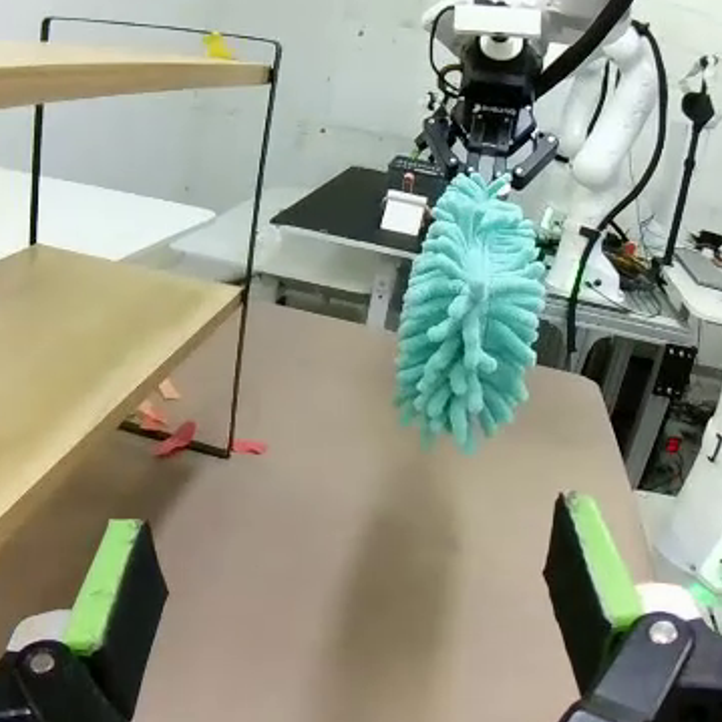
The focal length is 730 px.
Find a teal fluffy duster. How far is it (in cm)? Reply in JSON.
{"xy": [477, 292], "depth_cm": 30.5}
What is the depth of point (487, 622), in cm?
48.3
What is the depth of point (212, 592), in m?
0.478
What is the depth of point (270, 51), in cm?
339.3
